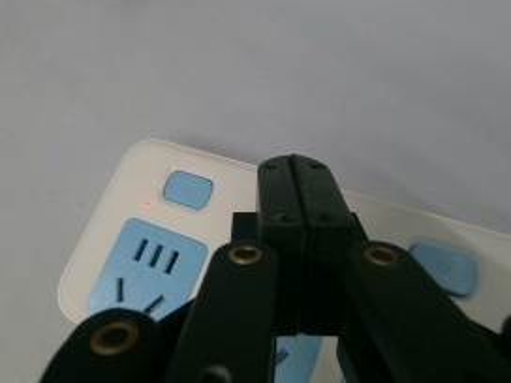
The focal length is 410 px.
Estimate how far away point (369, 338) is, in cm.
6.1
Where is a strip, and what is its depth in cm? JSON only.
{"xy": [132, 243], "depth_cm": 13.8}
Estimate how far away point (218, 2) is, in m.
0.215
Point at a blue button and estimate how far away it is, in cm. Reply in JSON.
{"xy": [188, 188], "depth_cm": 14.2}
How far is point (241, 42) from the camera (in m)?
0.200
